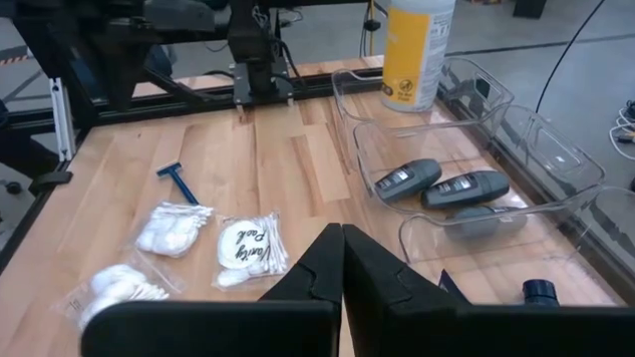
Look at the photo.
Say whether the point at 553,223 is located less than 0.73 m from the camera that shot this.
Yes
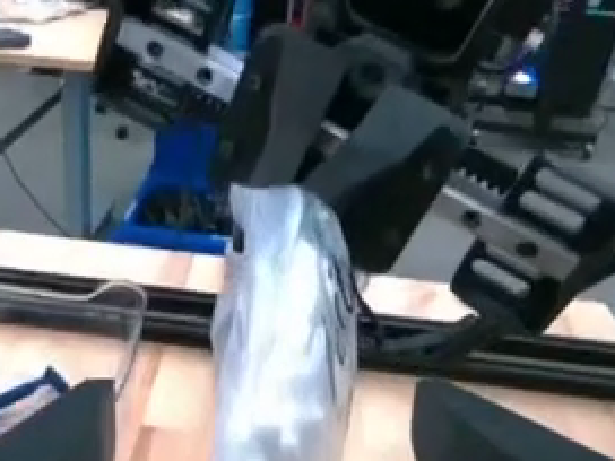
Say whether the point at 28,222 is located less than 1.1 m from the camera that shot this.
No
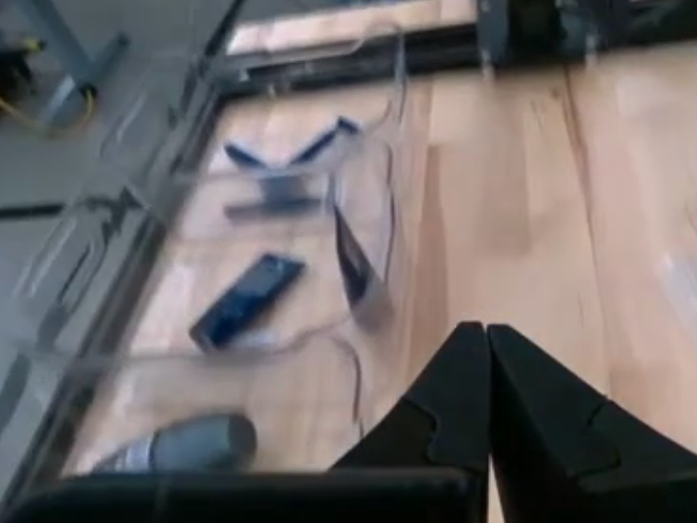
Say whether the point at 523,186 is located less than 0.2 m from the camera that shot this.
No
